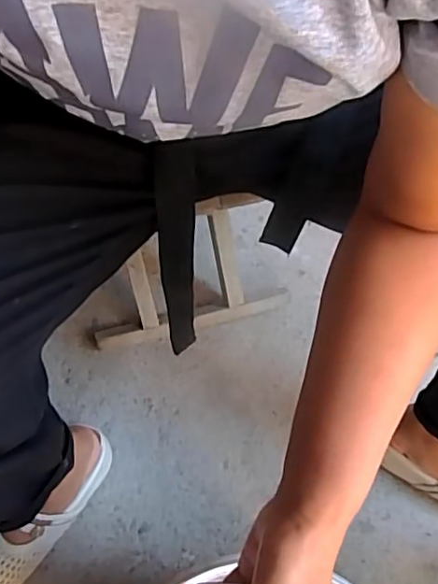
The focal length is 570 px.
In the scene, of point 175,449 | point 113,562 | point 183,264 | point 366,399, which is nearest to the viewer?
point 366,399

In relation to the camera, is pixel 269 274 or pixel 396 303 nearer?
pixel 396 303

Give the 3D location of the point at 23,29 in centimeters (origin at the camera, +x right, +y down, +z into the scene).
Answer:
(-7.4, -9.8, 23.1)

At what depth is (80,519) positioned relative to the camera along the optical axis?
0.69 metres

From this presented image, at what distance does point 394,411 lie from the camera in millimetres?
331

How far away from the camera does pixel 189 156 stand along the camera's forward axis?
448 millimetres

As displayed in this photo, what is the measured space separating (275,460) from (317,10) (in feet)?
2.04

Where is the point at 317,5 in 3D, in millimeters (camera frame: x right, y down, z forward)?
(33, -94, 205)

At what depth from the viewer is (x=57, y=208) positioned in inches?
15.93

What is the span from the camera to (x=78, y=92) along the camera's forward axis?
0.27 m

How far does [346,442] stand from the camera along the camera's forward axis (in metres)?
0.32

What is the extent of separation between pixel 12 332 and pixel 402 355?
0.24 meters

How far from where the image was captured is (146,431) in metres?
0.76

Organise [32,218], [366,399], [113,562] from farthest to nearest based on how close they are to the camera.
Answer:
[113,562] > [32,218] > [366,399]

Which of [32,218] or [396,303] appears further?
[32,218]

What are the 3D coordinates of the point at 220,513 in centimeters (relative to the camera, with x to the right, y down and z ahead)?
(0.3, 28.9, 70.4)

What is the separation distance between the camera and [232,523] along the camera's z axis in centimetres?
69.6

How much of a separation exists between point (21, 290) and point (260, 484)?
480mm

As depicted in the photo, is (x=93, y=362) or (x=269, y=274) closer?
(x=93, y=362)

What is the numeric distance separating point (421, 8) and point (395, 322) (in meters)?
0.17

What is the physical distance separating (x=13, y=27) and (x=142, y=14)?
49 millimetres

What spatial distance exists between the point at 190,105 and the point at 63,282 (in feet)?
0.56

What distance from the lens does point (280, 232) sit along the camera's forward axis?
1.723 ft
